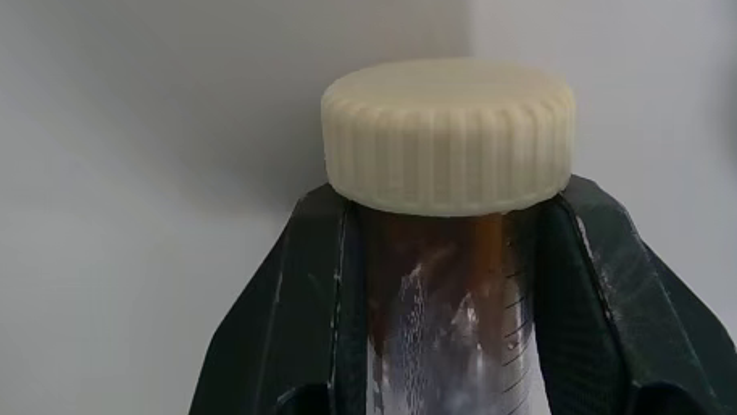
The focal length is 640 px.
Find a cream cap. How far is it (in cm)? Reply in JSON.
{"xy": [447, 134], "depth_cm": 7.1}
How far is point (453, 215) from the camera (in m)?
0.074
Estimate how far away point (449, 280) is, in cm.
7.9
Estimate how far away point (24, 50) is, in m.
0.086
